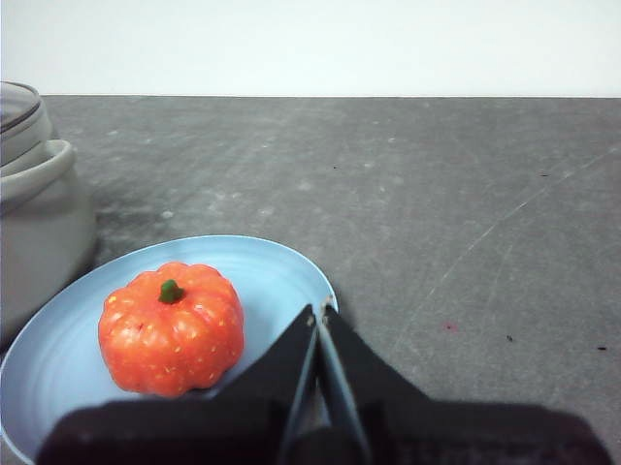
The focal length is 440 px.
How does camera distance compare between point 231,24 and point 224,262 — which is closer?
point 224,262

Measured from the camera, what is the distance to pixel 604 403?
0.24 m

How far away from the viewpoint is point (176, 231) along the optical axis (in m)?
0.42

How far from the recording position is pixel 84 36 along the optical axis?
81.7 cm

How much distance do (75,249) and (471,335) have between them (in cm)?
28.5

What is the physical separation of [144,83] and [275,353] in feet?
2.86

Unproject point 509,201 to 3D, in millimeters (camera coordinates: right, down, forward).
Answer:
(184, -29, 422)

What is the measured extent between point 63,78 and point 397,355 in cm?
90.6

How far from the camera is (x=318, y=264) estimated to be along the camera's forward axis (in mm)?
359

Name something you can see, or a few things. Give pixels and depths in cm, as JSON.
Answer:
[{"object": "light-blue plate", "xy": [59, 338], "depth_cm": 29.2}, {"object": "orange-red pumpkin", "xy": [171, 328], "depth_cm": 23.0}]

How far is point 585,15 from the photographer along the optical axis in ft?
2.04

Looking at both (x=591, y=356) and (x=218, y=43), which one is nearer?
(x=591, y=356)

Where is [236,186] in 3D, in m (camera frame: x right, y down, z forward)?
(-0.092, -0.050, 0.489)

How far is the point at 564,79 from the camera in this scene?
67.4 centimetres

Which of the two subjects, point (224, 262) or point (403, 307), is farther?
point (224, 262)

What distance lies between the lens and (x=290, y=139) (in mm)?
602

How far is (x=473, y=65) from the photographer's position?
2.273 ft

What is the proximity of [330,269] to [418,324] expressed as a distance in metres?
0.09
